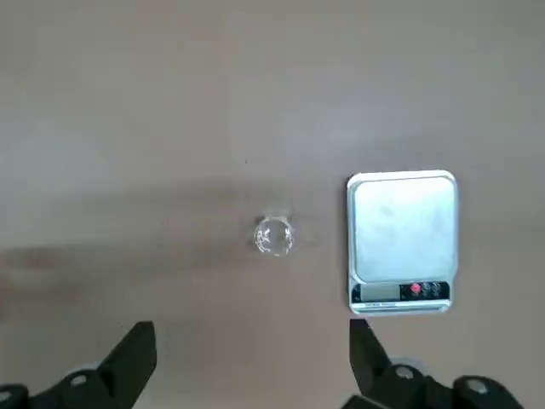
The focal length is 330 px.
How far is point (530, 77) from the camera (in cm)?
44.4
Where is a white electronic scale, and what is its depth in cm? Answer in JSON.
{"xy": [402, 241], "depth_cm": 44.2}
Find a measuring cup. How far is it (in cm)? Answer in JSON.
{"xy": [274, 236], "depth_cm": 47.9}
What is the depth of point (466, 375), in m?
0.498
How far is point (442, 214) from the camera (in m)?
0.436
